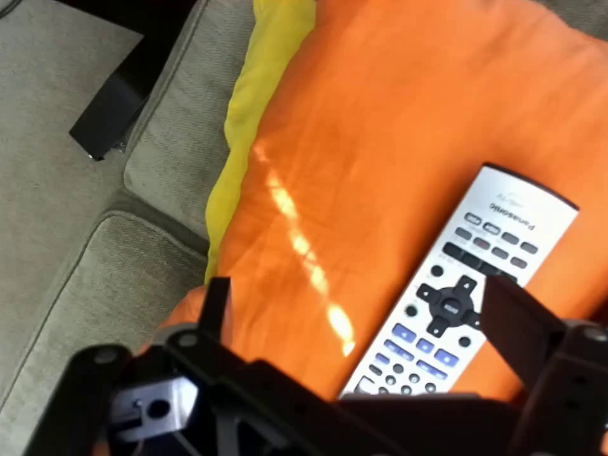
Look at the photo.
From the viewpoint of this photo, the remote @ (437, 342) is 27.4 centimetres away.
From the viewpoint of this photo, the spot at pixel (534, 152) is 26.5 centimetres away.
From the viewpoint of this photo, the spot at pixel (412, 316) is 27.5 centimetres away.
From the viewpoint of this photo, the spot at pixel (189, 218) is 52.2 centimetres away.
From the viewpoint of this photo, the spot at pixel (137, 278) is 52.2 centimetres away.
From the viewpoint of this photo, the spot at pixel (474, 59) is 26.9 centimetres away.
